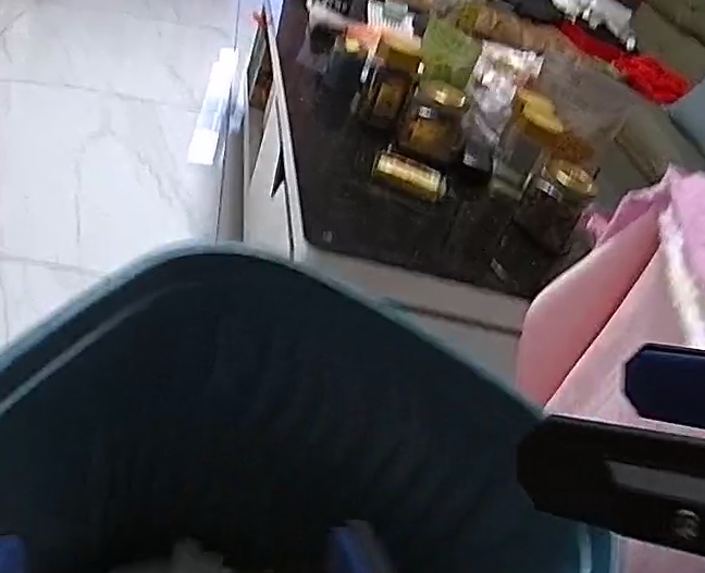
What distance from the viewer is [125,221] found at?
1335mm

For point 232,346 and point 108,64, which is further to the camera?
point 108,64

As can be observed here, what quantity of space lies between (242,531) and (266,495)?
0.075ft

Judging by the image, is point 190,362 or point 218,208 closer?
point 190,362

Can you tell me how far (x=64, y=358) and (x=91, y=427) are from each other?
0.118 ft

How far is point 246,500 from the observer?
241mm

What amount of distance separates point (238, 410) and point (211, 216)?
4.162 feet

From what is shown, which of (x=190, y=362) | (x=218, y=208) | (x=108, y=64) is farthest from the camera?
(x=108, y=64)

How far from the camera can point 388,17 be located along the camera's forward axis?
5.004ft

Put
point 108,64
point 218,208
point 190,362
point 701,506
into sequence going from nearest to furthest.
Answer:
1. point 701,506
2. point 190,362
3. point 218,208
4. point 108,64

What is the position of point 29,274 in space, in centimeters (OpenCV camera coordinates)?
(-57.9, -3.1, 111.5)

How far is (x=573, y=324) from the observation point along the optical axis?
0.491 meters

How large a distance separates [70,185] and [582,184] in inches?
41.62

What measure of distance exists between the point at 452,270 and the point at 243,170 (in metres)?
0.891

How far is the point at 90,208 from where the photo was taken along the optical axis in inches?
52.42

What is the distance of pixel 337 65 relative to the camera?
3.571ft

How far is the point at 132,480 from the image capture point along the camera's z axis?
0.720 ft

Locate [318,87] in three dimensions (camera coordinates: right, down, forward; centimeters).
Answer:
(-4.6, -33.8, 110.9)

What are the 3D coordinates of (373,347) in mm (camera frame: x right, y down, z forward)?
(7, 19, 212)

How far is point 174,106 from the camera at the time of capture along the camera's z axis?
183.0cm

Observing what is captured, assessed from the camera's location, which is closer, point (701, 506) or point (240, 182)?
point (701, 506)

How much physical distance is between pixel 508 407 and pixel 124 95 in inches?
72.40

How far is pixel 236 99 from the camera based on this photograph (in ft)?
6.510
